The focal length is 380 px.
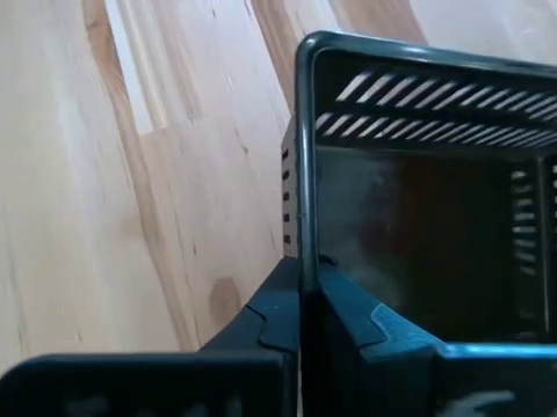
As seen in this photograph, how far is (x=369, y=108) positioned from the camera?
0.448 feet

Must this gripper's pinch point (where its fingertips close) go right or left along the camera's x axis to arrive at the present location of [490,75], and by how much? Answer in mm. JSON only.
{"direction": "right", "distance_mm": 57}

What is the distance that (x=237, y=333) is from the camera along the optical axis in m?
0.063

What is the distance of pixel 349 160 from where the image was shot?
179 millimetres

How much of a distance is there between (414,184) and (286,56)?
0.353 feet

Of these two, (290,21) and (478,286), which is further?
(290,21)

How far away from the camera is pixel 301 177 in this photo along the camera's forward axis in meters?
0.093

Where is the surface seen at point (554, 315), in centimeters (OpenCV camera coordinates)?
(13.4, 5.2, 18.6)

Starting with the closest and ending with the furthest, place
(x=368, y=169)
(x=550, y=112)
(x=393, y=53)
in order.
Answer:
(x=393, y=53)
(x=550, y=112)
(x=368, y=169)

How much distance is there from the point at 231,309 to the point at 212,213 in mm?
53

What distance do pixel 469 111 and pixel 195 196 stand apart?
5.49 inches

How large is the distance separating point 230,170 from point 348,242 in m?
0.079

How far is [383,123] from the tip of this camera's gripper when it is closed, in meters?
0.077

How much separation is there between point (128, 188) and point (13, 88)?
0.104 meters

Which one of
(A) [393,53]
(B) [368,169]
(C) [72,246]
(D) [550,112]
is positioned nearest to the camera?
(A) [393,53]

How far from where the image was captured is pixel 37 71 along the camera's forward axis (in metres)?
0.231

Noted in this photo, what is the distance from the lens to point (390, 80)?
0.117 meters

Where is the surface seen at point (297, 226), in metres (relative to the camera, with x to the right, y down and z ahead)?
(0.005, 0.004, 0.092)

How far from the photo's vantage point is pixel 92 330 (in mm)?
199

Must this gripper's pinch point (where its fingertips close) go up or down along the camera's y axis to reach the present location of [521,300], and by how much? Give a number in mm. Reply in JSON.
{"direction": "down", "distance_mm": 27}

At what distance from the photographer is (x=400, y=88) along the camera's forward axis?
0.402 feet

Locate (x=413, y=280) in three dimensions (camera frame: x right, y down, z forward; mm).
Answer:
(64, 35, 182)

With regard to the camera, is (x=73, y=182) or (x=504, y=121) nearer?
(x=504, y=121)

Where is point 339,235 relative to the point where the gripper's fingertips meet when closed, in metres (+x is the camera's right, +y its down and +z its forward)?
(0.021, -0.006, 0.067)

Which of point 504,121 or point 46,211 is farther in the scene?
point 46,211

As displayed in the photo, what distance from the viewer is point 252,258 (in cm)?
20.3

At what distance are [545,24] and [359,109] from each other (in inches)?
6.47
